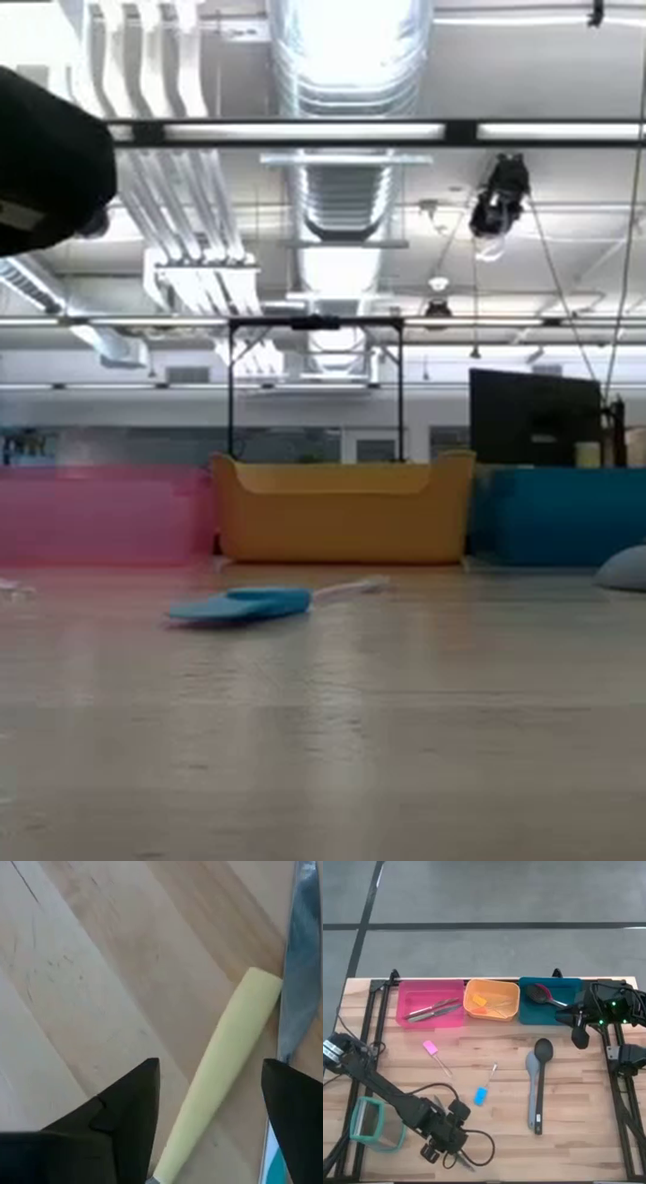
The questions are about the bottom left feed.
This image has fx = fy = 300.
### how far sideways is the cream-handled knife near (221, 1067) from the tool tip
0.7 cm right

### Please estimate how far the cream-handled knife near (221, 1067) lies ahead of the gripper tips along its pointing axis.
2.7 cm

